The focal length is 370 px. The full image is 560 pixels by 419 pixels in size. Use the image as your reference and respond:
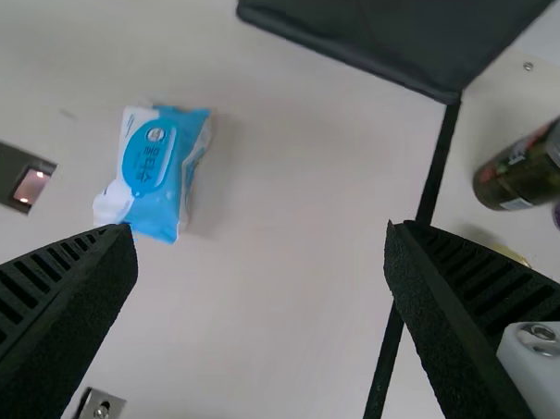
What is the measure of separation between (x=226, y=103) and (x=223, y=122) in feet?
0.083

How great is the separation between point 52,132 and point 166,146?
6.04 inches

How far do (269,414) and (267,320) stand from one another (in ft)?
0.291

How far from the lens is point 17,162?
1.260 feet

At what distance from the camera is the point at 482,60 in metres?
0.388

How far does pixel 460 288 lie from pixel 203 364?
0.329m

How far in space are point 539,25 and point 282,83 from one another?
13.32 inches

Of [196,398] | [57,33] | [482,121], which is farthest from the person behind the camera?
[482,121]

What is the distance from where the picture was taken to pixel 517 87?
479 mm

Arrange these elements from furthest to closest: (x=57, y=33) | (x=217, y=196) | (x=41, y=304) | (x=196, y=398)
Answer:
(x=57, y=33) → (x=217, y=196) → (x=196, y=398) → (x=41, y=304)

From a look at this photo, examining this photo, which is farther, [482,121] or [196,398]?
[482,121]

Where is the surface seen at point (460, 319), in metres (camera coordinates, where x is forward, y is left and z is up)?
(0.071, -0.036, -0.022)

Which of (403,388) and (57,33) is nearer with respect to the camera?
(403,388)

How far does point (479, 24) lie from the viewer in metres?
0.351

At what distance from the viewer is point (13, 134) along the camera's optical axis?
15.38 inches

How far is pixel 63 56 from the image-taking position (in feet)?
1.375

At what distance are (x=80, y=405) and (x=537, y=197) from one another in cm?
48.8

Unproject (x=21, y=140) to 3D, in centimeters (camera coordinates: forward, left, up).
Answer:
(39.0, 27.6, 7.4)

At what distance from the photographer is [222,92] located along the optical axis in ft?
1.411

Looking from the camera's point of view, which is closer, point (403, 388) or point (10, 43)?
point (403, 388)

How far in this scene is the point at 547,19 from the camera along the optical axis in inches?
17.47

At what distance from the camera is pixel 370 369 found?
372 mm

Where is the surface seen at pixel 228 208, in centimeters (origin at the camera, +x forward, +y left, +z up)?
(39.7, 5.6, 0.1)
